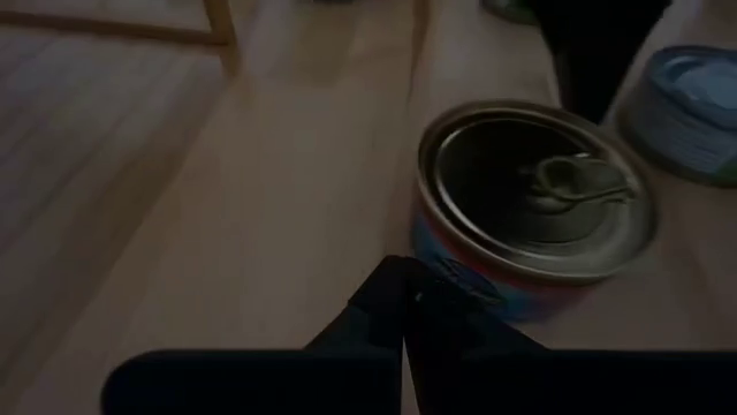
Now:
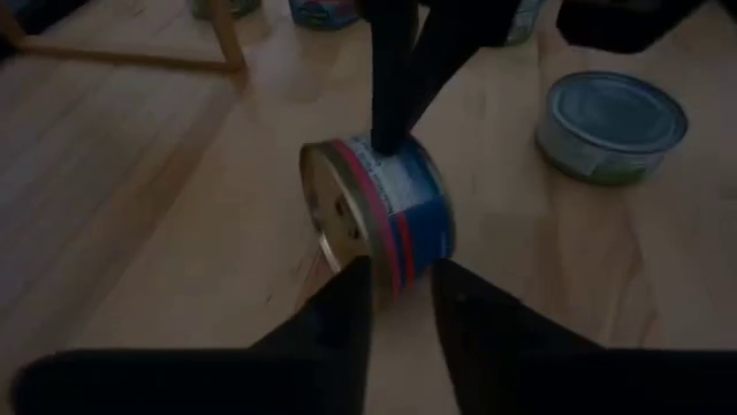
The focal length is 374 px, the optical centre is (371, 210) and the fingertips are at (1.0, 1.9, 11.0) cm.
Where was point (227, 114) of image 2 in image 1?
[217, 95]
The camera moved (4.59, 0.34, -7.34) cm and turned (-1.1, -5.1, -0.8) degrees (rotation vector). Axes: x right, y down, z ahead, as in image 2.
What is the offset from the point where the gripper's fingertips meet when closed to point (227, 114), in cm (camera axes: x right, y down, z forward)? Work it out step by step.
Match in image 1: (217, 95)
Lens distortion: small
Without the rotation = (217, 95) rotated by (1.1, 5.1, 0.8) degrees = (255, 89)
Shift in x = 255 - 227 = 28 px
Pixels from centre = 255 - 371 = -116 px
Depth = (focal length * move right - pixels from centre * move ahead) / shift = (374 * 4.59 - (-116) * (-7.34)) / 28 = (1716.66 - 851.44) / 28 = 865.22 / 28 = 30.9 cm
Right of the camera = (x - centre x) * depth / focal length = (227 - 371) * 30.9 / 374 = -11.9 cm
Down from the camera = (y - centre y) * depth / focal length = (114 - 210) * 30.9 / 374 = -7.9 cm
From the fingertips = (right, down, depth) - fingertips = (-11.9, -7.9, 30.9) - (1.0, 1.9, 11.0) = (-12.9, -9.8, 19.9) cm
Between the fingers? no
